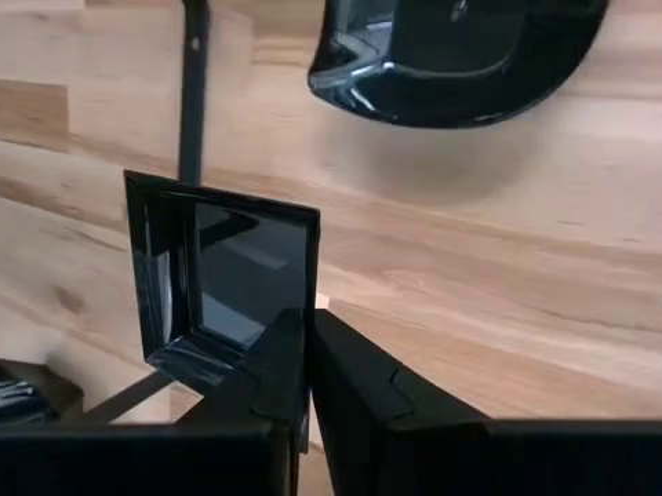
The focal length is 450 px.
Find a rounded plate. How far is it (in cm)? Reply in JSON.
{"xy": [453, 57], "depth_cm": 15.8}
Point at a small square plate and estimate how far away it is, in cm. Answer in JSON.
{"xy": [225, 281], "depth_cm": 13.3}
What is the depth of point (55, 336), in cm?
35.2
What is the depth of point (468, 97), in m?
0.15
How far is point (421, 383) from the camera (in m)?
0.07
